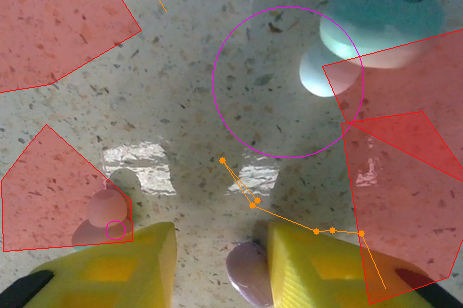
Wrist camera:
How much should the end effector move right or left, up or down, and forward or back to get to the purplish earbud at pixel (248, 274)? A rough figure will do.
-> right: 8 mm, down: 8 mm, back: 6 mm
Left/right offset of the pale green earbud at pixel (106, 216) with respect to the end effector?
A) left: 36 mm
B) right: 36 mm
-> A)
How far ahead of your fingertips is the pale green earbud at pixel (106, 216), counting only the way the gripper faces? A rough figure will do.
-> 5 mm
